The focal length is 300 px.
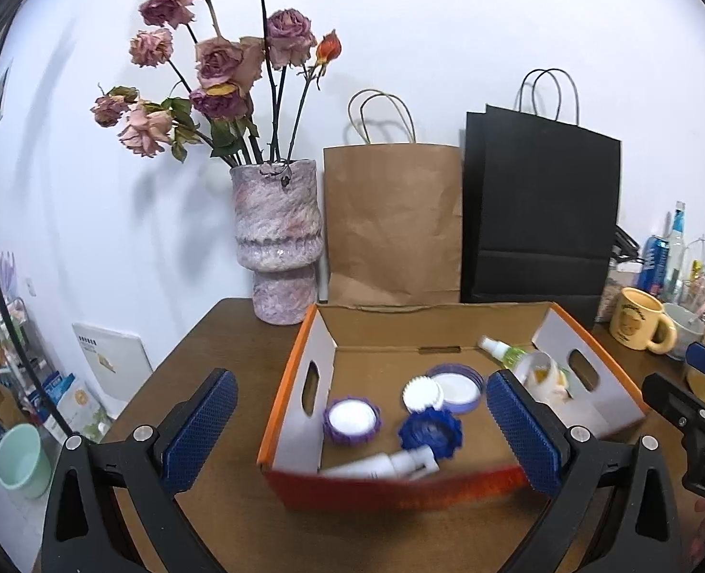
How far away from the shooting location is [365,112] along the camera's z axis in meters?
0.406

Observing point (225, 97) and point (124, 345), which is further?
point (124, 345)

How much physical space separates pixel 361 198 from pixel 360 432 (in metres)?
0.311

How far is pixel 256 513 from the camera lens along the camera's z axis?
0.173 meters

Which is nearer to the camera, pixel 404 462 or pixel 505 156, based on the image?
pixel 404 462

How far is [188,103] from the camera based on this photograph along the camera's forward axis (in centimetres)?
32.3

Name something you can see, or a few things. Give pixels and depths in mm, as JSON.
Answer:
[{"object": "brown paper bag", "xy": [394, 224], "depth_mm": 411}, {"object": "white cap", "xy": [424, 393], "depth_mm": 289}, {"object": "purple cap", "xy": [351, 420], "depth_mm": 247}, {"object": "white tube", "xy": [387, 464], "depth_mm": 195}, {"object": "dark blue cap", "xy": [429, 433], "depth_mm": 214}, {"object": "lavender lid", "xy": [459, 387], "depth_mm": 297}]

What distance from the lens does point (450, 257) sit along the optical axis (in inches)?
16.28

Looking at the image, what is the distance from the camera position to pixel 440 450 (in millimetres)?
210

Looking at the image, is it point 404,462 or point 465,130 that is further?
point 465,130

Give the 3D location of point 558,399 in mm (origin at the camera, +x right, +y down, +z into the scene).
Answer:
(199, 111, 221)

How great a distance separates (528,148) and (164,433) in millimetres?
440

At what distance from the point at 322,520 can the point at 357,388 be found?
0.523ft

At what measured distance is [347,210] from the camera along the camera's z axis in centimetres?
42.5

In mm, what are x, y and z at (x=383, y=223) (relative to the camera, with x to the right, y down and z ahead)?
(44, -89, 415)

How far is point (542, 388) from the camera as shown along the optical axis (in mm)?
227

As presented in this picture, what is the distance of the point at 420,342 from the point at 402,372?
52 mm

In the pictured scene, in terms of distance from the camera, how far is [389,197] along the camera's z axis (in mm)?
403
